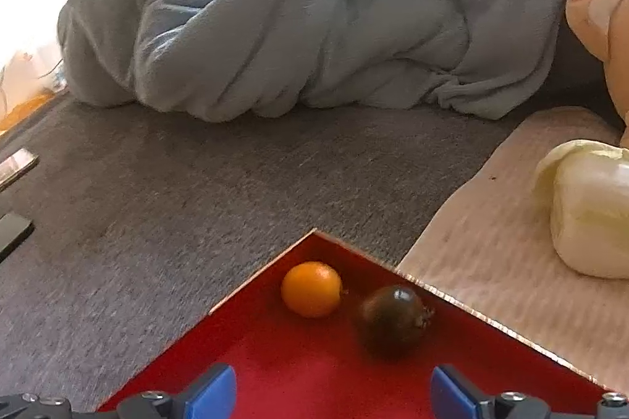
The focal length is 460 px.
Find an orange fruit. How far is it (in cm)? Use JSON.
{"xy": [312, 289], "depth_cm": 26.6}
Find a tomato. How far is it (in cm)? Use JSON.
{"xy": [391, 320], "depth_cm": 23.8}
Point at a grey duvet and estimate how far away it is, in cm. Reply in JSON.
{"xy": [335, 14], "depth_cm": 39.4}
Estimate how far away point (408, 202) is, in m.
0.353
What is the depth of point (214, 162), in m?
0.434
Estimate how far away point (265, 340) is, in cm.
27.3
